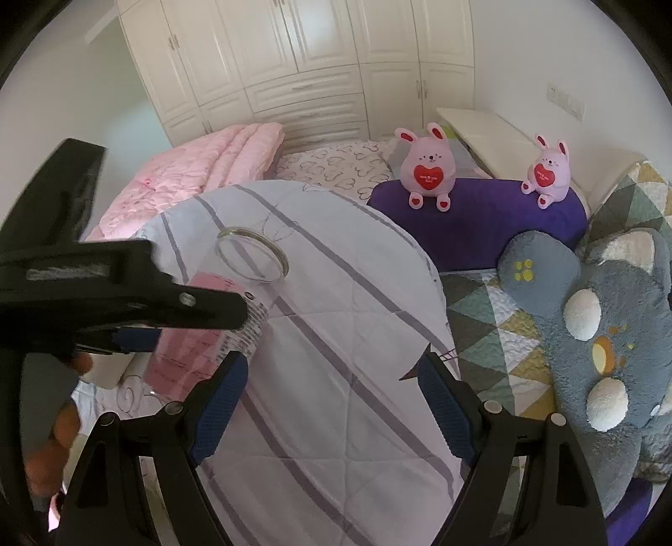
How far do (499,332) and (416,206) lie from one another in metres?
0.32

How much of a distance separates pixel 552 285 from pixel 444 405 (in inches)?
19.72

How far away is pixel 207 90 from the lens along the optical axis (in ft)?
4.25

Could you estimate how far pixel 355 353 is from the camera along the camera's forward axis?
0.17m

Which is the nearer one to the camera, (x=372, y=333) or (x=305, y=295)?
(x=372, y=333)

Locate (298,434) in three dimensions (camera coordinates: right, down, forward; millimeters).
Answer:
(-21, 94, 148)

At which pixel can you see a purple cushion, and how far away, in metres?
(483, 218), 0.456 metres

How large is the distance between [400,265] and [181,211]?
345 millimetres

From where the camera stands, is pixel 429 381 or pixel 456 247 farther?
pixel 456 247

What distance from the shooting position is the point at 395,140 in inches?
47.45

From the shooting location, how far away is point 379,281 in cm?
20.7

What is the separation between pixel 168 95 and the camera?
49.88 inches

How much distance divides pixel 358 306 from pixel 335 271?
4.0 cm

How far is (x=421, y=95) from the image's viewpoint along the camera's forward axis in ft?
4.30

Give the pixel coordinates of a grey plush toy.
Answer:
(588, 327)

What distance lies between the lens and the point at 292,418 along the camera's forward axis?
0.15m

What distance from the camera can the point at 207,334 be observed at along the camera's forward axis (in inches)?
5.59

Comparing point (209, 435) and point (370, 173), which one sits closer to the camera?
point (209, 435)

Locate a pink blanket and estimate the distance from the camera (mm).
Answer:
[189, 176], 877 mm

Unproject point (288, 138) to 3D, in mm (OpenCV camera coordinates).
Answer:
(-313, -1093, 1652)
